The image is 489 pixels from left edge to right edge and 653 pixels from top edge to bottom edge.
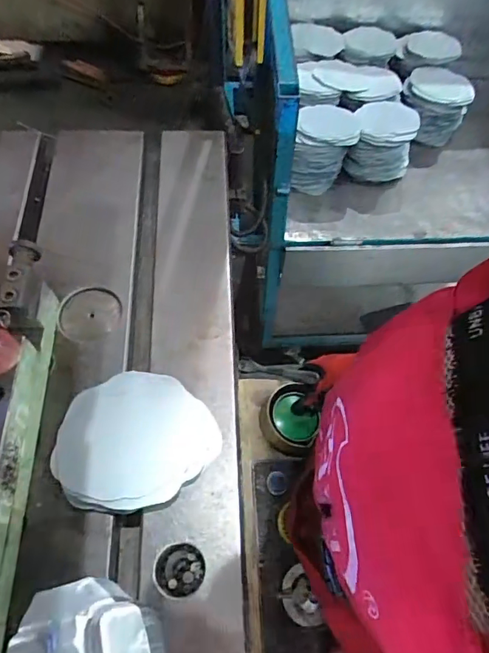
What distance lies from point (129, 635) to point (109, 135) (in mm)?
705

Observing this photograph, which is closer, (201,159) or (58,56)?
(201,159)

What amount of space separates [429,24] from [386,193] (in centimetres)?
39.9

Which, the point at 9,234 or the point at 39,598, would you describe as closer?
the point at 39,598

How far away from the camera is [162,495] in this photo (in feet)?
1.688

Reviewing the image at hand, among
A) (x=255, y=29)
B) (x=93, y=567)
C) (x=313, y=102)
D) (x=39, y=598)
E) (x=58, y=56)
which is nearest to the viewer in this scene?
(x=39, y=598)

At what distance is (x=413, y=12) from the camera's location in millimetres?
1078

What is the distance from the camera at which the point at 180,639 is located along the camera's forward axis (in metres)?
0.465

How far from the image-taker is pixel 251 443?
62.7 cm

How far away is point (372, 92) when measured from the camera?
43.63 inches

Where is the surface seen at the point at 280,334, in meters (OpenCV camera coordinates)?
(0.124, 0.028, 1.567)

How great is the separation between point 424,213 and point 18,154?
2.942 ft

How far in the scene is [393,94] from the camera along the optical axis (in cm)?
110.8

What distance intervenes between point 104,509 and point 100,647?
150 mm

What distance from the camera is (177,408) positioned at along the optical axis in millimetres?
565

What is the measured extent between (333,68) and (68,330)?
0.927 meters

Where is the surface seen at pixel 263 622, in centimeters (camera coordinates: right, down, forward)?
(2.3, 34.5, 53.8)

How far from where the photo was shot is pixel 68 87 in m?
2.421

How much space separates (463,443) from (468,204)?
3.495ft

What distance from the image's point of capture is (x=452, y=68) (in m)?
1.152

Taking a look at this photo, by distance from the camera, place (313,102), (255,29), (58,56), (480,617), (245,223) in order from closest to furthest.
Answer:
(480,617), (255,29), (245,223), (313,102), (58,56)

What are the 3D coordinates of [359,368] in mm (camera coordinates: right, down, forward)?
(84, 30, 334)
